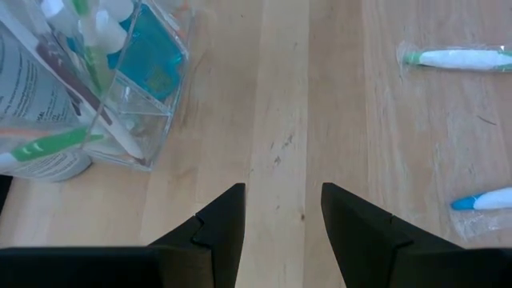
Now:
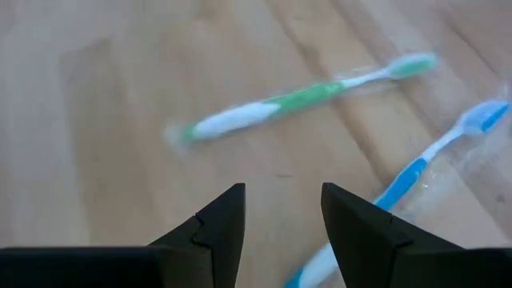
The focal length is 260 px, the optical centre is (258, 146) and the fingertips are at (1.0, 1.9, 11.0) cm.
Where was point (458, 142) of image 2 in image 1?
out of view
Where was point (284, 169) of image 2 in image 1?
[489, 115]
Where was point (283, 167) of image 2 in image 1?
[491, 114]
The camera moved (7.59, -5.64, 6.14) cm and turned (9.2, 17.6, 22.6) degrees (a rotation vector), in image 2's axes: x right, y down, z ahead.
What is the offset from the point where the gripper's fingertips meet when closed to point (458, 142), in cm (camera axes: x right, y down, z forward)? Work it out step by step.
Same point in image 1: out of view, so can't triangulate
Depth ≈ 17.2 cm
Right of the camera ≈ 13.4 cm
Down from the camera ≈ -0.3 cm
From the fingertips = (right, down, depth) - fingertips = (13.4, -0.3, 17.2) - (1.0, 1.9, 11.0) = (12.4, -2.2, 6.2) cm
Is that point where the fingertips would close? no
